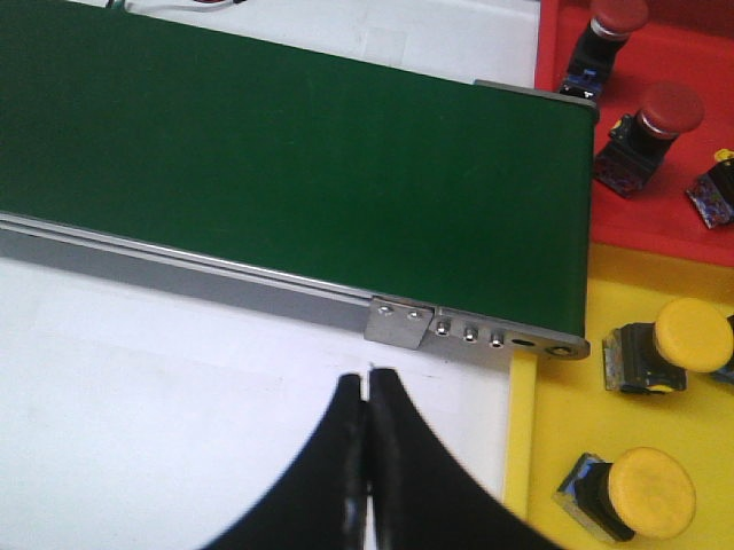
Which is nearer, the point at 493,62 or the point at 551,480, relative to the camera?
the point at 551,480

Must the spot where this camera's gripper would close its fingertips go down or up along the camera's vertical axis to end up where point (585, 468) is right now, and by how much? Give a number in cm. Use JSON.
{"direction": "down", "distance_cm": 7.6}

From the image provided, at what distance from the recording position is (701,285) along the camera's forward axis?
36.5 centimetres

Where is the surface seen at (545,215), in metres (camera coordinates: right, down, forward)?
(0.101, -0.025, 0.314)

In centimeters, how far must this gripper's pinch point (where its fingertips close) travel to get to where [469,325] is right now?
18.0

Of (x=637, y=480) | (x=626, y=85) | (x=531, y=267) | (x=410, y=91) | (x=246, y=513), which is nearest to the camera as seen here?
(x=246, y=513)

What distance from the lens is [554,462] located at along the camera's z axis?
32.5 centimetres

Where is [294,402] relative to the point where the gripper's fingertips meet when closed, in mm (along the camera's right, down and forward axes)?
(-43, 51, 215)

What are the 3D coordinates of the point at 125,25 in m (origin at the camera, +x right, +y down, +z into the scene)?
(-0.146, -0.145, 0.350)

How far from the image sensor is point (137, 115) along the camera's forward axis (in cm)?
32.4

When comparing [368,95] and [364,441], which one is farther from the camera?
[368,95]

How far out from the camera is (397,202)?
31.2 centimetres

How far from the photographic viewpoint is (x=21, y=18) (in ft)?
1.141

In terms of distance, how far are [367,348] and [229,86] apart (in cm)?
17.8

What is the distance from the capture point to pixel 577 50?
0.410 m

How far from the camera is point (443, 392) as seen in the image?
34.1 centimetres

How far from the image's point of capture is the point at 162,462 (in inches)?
12.35

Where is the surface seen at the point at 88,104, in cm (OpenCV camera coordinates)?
(-15.6, -9.0, 32.5)

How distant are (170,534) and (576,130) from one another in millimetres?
321

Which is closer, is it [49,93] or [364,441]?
[364,441]

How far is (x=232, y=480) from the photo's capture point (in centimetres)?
31.2

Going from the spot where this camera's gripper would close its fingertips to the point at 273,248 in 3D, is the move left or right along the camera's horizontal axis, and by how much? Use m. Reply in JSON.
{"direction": "left", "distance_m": 0.050}

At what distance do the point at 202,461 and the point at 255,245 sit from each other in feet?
0.410

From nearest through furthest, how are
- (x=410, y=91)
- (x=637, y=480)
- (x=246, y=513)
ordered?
(x=246, y=513)
(x=637, y=480)
(x=410, y=91)

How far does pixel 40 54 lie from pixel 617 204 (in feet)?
1.258

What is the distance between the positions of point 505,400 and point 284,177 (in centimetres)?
18.6

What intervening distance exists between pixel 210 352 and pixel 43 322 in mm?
102
